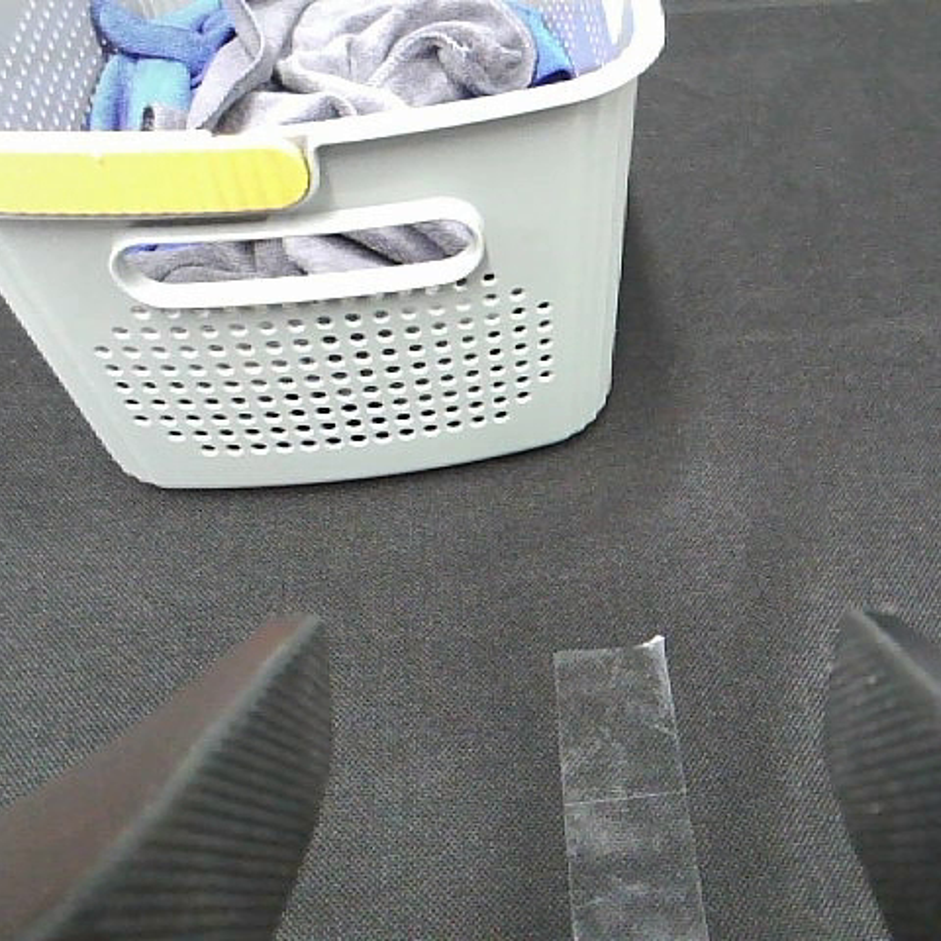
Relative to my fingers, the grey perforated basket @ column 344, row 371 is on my left.
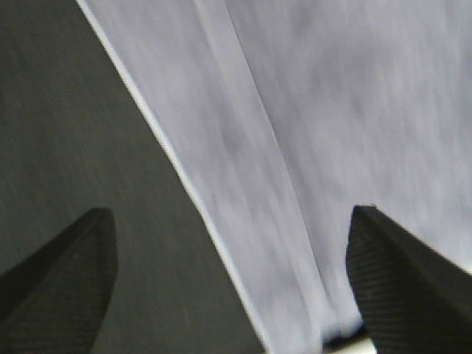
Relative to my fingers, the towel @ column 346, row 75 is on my right.
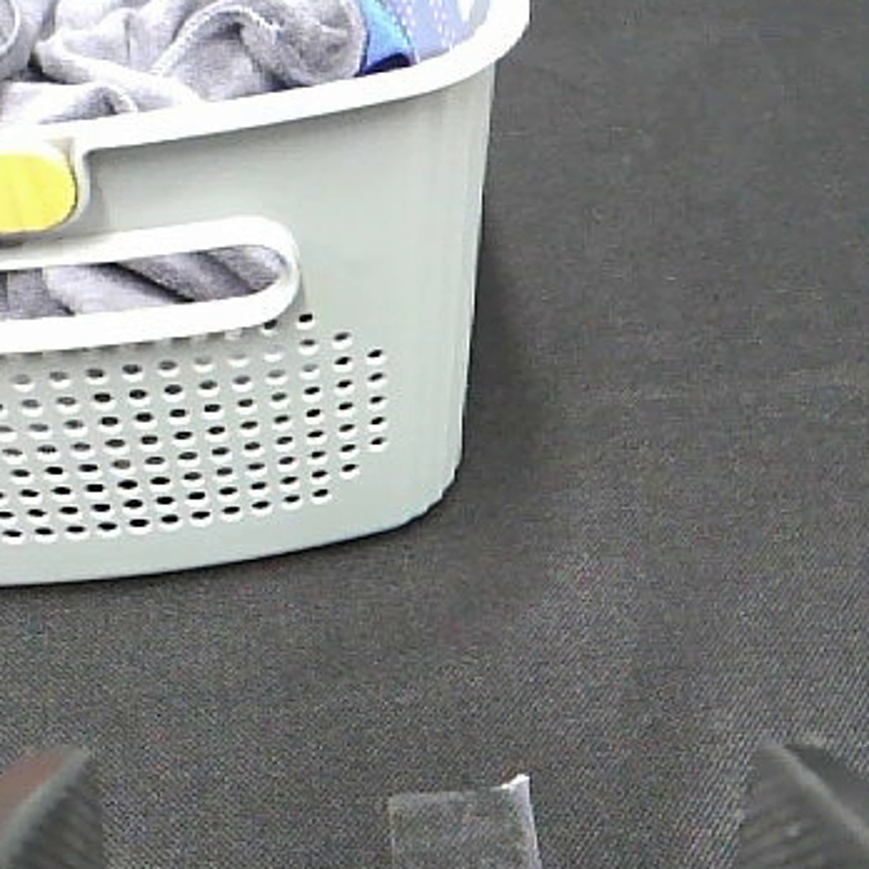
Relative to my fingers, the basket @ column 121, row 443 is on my left.
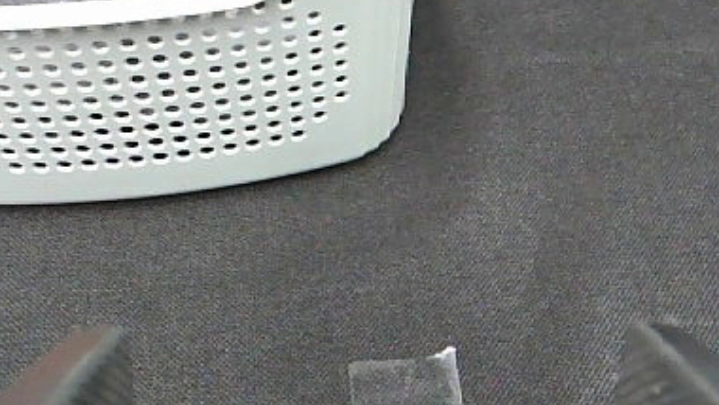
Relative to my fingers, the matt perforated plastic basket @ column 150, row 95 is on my left.
